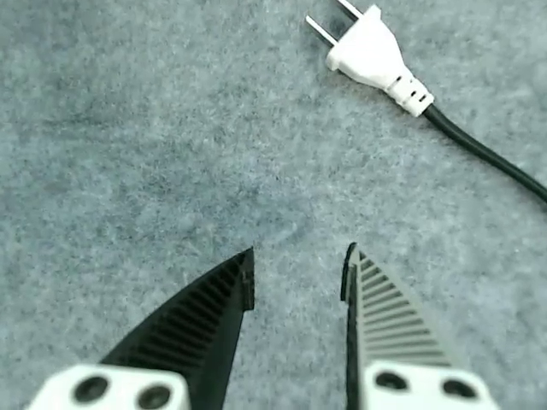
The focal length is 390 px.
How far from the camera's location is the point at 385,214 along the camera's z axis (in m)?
0.142

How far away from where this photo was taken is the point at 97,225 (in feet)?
0.508

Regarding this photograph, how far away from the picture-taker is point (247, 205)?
148mm

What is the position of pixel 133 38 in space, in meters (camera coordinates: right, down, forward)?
(-0.055, -0.066, 0.153)

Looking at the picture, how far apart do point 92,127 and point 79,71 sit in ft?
0.076

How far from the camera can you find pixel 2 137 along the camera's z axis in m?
0.159

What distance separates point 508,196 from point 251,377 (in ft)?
0.378

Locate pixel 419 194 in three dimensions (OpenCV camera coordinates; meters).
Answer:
(0.053, -0.004, 0.141)

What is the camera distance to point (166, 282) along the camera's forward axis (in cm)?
15.2

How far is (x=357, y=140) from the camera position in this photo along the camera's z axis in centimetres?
14.3

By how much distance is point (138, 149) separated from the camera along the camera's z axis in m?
0.153

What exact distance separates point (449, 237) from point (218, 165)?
90 mm

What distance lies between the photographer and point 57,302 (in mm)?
157

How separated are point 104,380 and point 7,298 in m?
0.116

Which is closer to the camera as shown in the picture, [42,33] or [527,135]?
[527,135]

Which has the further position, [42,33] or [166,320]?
[42,33]

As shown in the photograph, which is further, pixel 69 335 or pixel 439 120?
pixel 69 335

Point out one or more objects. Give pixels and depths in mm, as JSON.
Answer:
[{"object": "bare grey bench", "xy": [129, 128], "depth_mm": 153}, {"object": "loose plug", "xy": [367, 55], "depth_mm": 132}]
